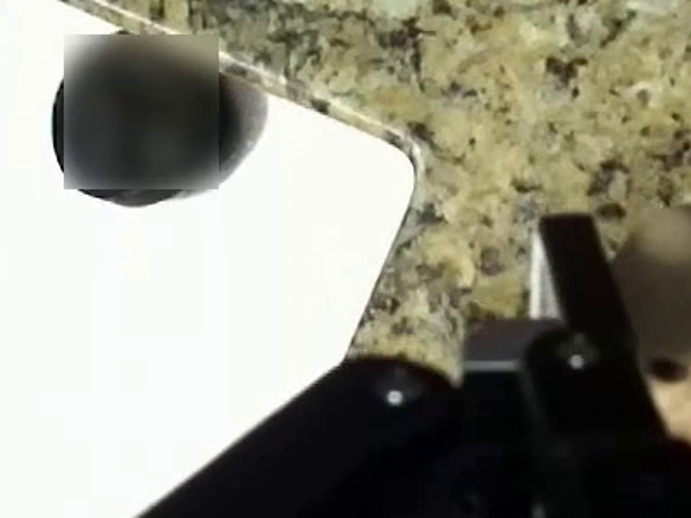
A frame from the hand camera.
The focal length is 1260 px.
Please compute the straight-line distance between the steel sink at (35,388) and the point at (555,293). The point at (555,293) lies at a distance from the steel sink at (35,388) of about 54.3 cm.
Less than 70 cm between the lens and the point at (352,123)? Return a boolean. true
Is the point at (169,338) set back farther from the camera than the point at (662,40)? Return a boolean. true
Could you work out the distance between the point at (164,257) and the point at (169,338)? The vector from the point at (164,257) to the point at (169,338) has a length of 4.0 cm.
